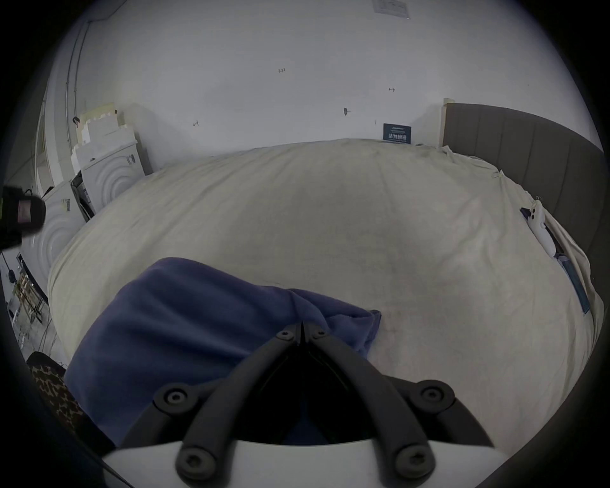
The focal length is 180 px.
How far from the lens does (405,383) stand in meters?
0.05

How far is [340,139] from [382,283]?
38.59 inches

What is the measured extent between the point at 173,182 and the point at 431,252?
0.75 m

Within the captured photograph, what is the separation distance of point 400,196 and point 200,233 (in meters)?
0.33

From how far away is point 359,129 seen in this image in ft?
2.88

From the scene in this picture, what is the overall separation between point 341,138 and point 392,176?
0.74 meters

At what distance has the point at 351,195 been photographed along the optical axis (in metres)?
0.29

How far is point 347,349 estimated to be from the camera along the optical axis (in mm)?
72

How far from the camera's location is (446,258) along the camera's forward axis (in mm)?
168

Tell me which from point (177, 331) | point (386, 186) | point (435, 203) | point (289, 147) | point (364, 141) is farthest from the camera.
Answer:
point (364, 141)

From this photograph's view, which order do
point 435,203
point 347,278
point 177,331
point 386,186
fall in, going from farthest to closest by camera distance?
point 386,186
point 435,203
point 347,278
point 177,331

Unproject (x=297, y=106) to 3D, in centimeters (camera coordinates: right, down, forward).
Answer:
(-4.8, -78.4, 83.6)

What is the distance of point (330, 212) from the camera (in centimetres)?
25.6

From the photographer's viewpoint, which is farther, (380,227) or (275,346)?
(380,227)

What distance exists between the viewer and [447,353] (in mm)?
97

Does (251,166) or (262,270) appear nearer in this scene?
(262,270)

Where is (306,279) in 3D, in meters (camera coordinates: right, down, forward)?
(0.001, 0.033, 0.170)

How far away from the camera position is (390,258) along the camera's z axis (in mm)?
180

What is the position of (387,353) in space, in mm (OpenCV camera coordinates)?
(61, 82, 110)

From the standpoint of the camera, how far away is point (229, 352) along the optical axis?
0.11 meters

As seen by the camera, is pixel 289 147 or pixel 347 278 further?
pixel 289 147

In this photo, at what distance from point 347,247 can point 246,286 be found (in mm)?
118

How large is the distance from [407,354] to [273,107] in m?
1.18
